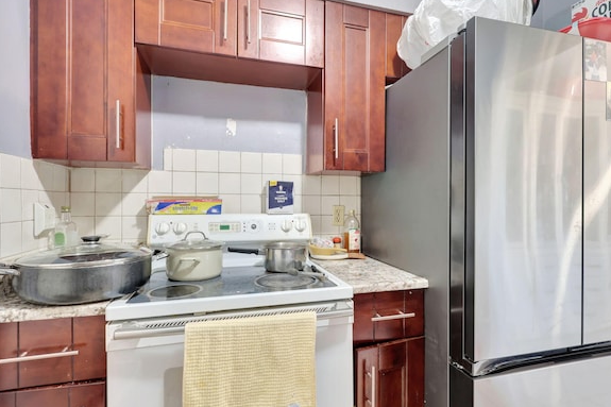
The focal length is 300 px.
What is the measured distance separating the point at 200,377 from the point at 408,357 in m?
0.81

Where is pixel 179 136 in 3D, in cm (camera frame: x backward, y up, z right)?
(-170, 37, -70)

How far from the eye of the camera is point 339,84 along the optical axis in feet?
5.02

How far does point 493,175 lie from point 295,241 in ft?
3.21

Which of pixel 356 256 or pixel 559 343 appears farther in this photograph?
pixel 356 256

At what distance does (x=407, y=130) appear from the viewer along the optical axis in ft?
4.63

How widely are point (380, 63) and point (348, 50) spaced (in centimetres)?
19

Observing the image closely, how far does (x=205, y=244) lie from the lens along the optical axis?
48.8 inches

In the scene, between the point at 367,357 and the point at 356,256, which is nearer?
the point at 367,357

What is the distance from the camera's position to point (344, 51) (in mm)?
1530

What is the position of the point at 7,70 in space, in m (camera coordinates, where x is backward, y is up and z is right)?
(-1.12, 0.48, -1.07)

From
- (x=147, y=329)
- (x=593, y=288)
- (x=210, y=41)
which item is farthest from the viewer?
(x=210, y=41)

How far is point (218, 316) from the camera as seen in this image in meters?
0.97

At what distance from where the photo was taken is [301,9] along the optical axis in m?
1.49

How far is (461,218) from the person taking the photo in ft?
3.46

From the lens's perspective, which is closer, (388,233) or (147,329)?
(147,329)

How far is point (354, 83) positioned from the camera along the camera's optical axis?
5.08 feet

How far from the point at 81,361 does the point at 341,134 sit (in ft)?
4.42

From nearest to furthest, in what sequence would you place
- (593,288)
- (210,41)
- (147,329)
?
(147,329), (593,288), (210,41)

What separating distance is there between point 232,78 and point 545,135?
1.47 metres

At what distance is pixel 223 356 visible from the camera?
913 mm

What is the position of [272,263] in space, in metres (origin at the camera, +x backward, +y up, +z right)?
(-1.35, -0.27, -0.15)

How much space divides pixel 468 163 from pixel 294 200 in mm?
1015
